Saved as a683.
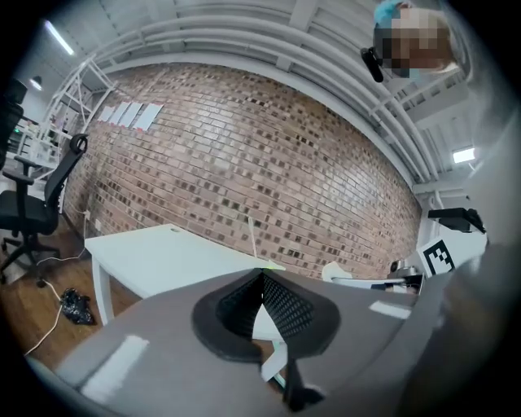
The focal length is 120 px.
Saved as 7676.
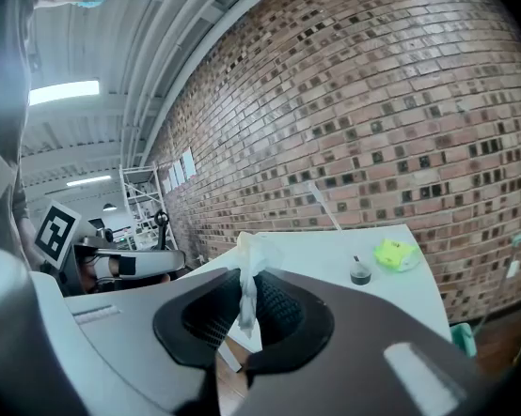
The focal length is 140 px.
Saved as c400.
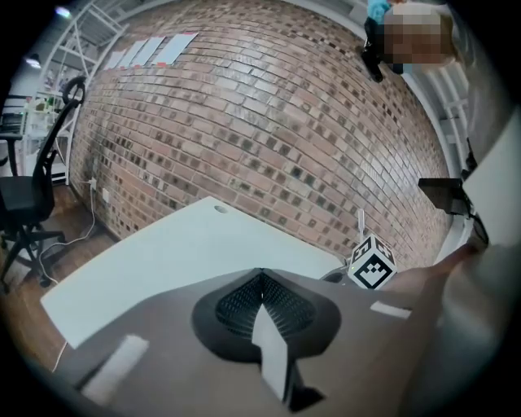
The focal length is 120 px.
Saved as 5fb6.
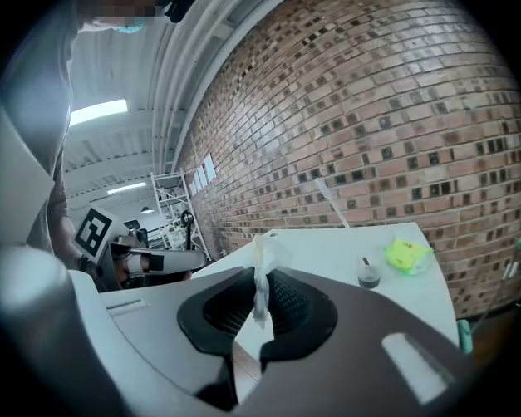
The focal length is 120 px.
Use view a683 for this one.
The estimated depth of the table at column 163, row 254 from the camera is 399 mm.
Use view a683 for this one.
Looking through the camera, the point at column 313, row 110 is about 977 mm away.
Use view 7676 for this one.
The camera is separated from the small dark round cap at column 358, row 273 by 294 mm.
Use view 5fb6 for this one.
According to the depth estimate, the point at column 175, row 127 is 1775 mm from the camera.
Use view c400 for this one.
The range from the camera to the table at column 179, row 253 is 206 mm.
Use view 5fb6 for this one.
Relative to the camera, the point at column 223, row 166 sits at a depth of 1146 mm.
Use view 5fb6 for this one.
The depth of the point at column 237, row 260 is 556 mm.
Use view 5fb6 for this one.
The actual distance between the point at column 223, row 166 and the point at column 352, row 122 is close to 1071 mm.
